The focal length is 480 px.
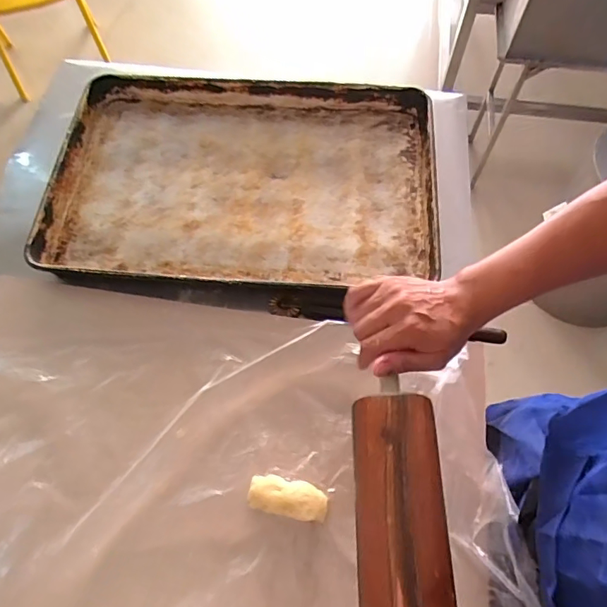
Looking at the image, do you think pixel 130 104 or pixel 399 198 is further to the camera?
pixel 130 104

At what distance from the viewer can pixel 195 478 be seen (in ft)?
1.91

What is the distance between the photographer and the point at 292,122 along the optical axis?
2.912 feet

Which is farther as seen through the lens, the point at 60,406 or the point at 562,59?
the point at 562,59

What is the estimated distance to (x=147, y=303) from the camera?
2.270 ft

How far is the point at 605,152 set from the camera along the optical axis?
4.300ft

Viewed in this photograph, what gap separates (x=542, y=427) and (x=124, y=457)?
1.663ft

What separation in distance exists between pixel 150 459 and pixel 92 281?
0.999ft

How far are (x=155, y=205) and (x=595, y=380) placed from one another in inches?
59.69

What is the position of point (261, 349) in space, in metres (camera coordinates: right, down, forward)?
(-0.057, 0.062, 0.657)

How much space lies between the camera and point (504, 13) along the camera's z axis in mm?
1360

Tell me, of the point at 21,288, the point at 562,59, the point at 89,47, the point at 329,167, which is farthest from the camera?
the point at 89,47

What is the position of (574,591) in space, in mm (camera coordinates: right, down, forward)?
(202, 216, 359)

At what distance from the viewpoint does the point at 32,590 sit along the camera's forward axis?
528 millimetres

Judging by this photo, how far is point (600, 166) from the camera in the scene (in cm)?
133.8

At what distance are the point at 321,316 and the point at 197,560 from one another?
34.8 centimetres

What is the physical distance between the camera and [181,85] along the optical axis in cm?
88.5

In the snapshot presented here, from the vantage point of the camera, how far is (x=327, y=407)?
0.62 m

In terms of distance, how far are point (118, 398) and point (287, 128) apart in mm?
552

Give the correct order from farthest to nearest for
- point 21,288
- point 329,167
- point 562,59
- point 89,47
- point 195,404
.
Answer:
point 89,47, point 562,59, point 329,167, point 21,288, point 195,404

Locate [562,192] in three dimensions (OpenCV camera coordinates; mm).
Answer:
(937, -402, 1733)

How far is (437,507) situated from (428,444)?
53mm

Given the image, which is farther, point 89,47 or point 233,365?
point 89,47
